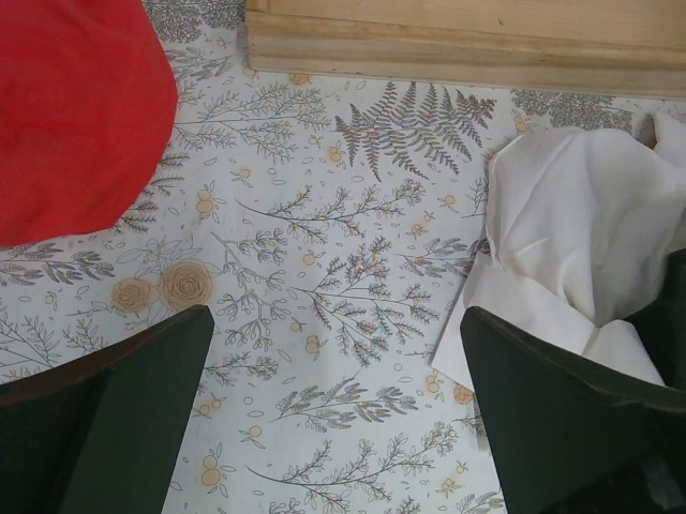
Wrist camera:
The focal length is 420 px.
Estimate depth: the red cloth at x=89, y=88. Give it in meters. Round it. about 0.31 metres
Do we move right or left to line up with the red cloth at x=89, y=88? left
